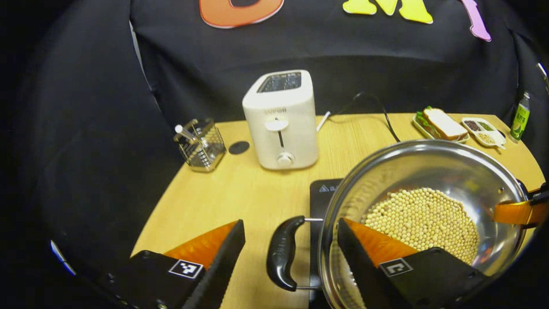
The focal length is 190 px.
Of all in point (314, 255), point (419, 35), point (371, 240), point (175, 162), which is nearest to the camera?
point (371, 240)

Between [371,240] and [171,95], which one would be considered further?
[171,95]

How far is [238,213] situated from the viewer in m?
0.28

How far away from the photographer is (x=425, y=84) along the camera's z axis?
0.43 m

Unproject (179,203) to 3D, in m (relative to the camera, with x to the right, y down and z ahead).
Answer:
(-0.182, 0.107, 0.310)

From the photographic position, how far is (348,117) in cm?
48.1

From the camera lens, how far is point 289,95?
10.23 inches

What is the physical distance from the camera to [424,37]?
0.33m

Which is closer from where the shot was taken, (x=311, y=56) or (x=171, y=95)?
(x=311, y=56)

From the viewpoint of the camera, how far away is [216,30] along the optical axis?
1.335ft

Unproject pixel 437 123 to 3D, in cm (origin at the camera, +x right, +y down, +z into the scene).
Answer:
(39.6, -8.3, 31.8)

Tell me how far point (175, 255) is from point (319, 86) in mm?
553

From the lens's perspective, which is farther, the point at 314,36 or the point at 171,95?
the point at 171,95

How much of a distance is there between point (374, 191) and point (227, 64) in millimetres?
524

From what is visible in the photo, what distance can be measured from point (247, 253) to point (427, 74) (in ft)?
2.42

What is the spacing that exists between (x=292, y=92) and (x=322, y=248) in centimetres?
24.0

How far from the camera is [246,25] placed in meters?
0.40

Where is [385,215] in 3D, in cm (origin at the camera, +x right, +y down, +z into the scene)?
(12.8, 8.5, 18.0)

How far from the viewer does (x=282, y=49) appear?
17.50 inches

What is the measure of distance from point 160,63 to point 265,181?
22.10 inches

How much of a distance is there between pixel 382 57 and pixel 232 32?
45.4 cm

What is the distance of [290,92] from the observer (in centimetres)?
26.7

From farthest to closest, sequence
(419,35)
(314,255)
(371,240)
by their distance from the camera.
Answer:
(419,35), (314,255), (371,240)
